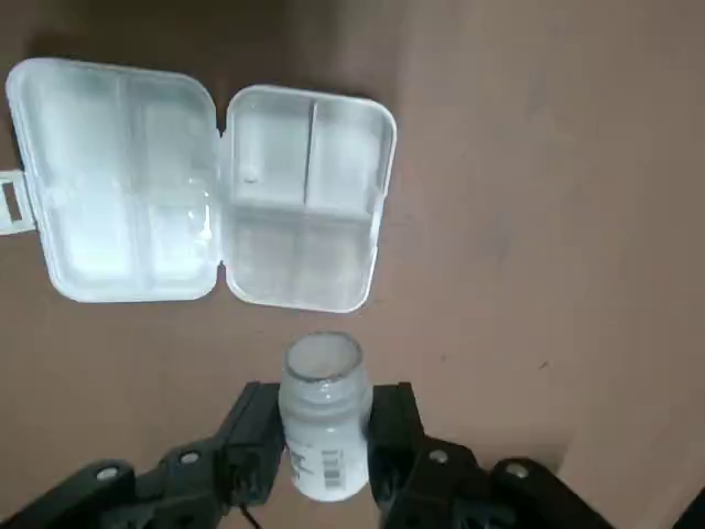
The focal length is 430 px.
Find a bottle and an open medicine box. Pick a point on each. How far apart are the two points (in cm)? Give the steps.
Bottle: pixel (321, 373), depth ≈ 11.5 cm
Open medicine box: pixel (297, 198), depth ≈ 20.6 cm
Difference in the image plane ≈ 6.5 cm
Depth difference = 20.6 - 11.5 = 9.1 cm
Distance = √(difference in the image plane² + depth difference²) = √(6.5² + 9.1²) = 11.2 cm
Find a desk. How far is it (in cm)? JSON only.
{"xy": [529, 220], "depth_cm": 24.7}
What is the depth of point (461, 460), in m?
0.10
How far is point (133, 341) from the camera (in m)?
0.25
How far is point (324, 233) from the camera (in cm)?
21.3
